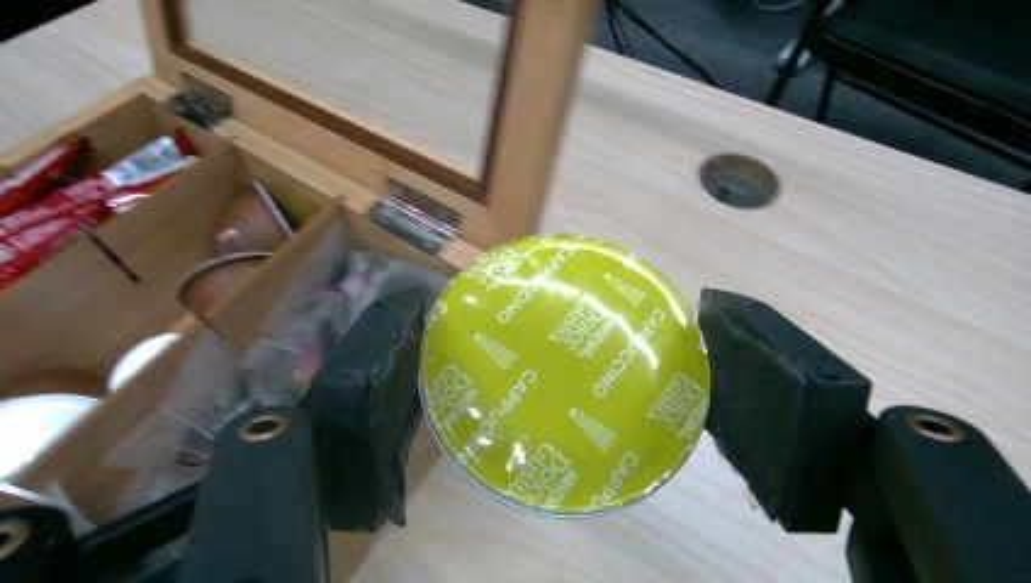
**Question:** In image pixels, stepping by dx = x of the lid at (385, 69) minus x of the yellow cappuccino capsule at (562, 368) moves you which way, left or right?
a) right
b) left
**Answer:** b

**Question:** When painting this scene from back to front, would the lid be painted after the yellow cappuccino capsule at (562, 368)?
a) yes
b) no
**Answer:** b

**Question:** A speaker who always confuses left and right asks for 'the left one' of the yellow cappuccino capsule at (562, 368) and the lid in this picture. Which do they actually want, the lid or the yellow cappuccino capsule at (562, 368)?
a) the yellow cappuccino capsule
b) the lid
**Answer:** a

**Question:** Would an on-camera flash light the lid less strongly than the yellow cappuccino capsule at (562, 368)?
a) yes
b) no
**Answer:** a

